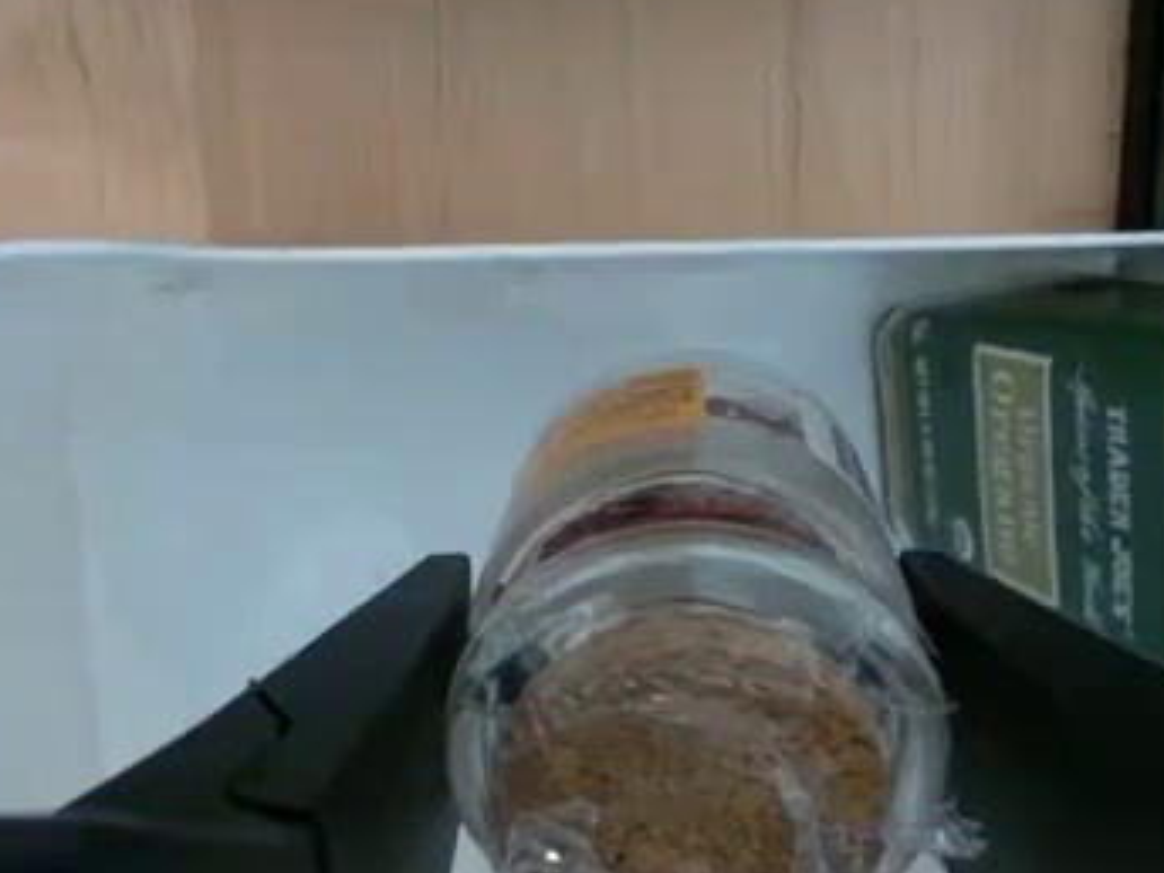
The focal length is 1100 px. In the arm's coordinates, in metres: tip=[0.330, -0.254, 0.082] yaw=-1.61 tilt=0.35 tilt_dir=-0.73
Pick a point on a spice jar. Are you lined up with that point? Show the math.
Spice jar: pixel (691, 681)
Where the gripper would land: (676, 592)
Gap right in the picture: about -0.008 m
Gap up in the picture: about 0.001 m
Picture right, in the arm's axes = (cos(yaw), sin(yaw)) = (cos(-1.61), sin(-1.61)) = (-0.039, -0.999)
Picture up, in the arm's axes = (-sin(yaw), cos(yaw)) = (0.999, -0.039)
Move = gap right * picture right + gap up * picture up = -0.008 * (-0.039, -0.999) + 0.001 * (0.999, -0.039) = (0.001, 0.008) m
New position = tip + move = (0.330, -0.254) + (0.001, 0.008) = (0.331, -0.246) m
Length of the move = sqrt(0.001^2 + 0.008^2) = 0.008 m
Lined up (within 0.02 m)? 0.008 < 0.02, so yes
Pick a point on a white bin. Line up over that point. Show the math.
White bin: pixel (126, 438)
Where the gripper would land: (676, 592)
Gap right in the picture: about -0.063 m
Gap up in the picture: about 0.008 m
Picture right, in the arm's axes = (cos(yaw), sin(yaw)) = (cos(-1.61), sin(-1.61)) = (-0.039, -0.999)
Picture up, in the arm's axes = (-sin(yaw), cos(yaw)) = (0.999, -0.039)
Move = gap right * picture right + gap up * picture up = -0.063 * (-0.039, -0.999) + 0.008 * (0.999, -0.039) = (0.010, 0.063) m
New position = tip + move = (0.330, -0.254) + (0.010, 0.063) = (0.340, -0.191) m
Length of the move = sqrt(0.010^2 + 0.063^2) = 0.064 m
Lined up to begin with (within 0.02 m)? 0.064 >= 0.02, so no
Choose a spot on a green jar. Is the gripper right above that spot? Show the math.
Green jar: pixel (1108, 485)
Where the gripper would land: (676, 592)
Gap right in the picture: about 0.056 m
Gap up in the picture: about 0.008 m
Picture right, in the arm's axes = (cos(yaw), sin(yaw)) = (cos(-1.61), sin(-1.61)) = (-0.039, -0.999)
Picture up, in the arm's axes = (-sin(yaw), cos(yaw)) = (0.999, -0.039)
Move = gap right * picture right + gap up * picture up = 0.056 * (-0.039, -0.999) + 0.008 * (0.999, -0.039) = (0.006, -0.056) m
New position = tip + move = (0.330, -0.254) + (0.006, -0.056) = (0.336, -0.310) m
Length of the move = sqrt(0.006^2 + (-0.056)^2) = 0.056 m
Lined up (within 0.02 m)? 0.056 >= 0.02, so no
